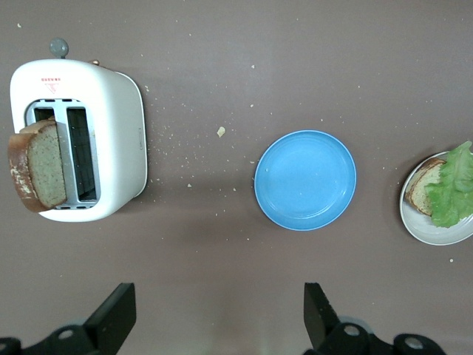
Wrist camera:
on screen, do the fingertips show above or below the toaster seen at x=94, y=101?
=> Below
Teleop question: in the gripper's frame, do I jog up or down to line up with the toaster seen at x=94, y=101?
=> Up
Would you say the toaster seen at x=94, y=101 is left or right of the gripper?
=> Left
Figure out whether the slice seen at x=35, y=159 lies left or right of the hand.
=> Left
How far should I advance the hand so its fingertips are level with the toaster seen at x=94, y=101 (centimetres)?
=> About 22 cm
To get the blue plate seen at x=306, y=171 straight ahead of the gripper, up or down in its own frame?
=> Up
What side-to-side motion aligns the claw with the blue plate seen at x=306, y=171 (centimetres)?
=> Right 14 cm
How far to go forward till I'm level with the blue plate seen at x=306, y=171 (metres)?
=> About 0.41 m
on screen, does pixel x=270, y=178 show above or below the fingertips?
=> Above
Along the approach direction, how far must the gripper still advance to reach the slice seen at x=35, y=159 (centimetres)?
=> About 17 cm
